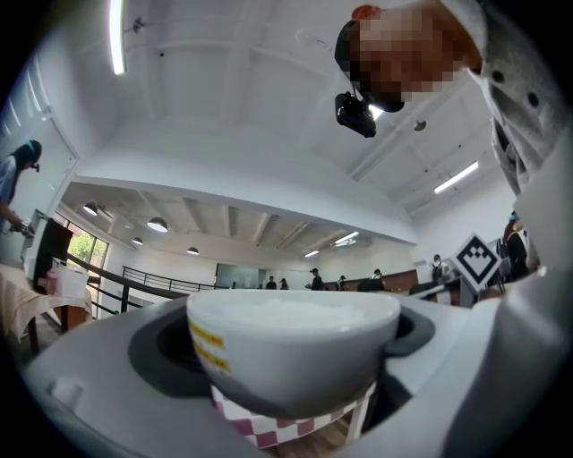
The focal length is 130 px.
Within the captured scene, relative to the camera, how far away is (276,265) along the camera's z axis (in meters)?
6.762

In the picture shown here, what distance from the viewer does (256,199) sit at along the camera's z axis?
173.3 centimetres

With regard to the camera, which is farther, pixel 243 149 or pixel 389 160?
pixel 389 160

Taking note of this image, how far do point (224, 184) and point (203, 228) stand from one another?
17.152 feet

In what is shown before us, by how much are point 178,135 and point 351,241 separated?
5952 millimetres

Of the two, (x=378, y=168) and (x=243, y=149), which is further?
(x=378, y=168)

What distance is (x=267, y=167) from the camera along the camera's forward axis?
6.624ft

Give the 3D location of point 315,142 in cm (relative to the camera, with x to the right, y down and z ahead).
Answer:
(56.0, -171.4, 240.0)

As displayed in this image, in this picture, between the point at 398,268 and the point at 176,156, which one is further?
the point at 398,268

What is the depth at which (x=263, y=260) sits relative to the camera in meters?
6.686

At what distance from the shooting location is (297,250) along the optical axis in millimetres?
6874

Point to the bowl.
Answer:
(292, 344)

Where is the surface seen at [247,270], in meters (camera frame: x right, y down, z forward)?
(-1.997, 2.118, 6.465)

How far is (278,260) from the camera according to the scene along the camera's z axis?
6.863 m

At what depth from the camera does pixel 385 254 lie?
4.629m

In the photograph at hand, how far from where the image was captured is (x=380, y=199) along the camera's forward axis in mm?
3116

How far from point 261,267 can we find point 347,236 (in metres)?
4.262

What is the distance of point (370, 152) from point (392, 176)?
3.417 ft
